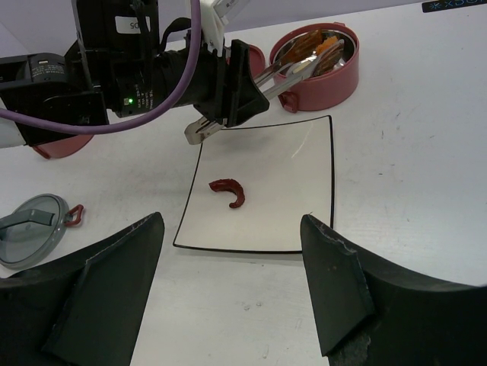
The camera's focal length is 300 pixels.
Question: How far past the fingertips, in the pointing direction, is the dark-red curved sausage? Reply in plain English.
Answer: The dark-red curved sausage: 19.8 cm.

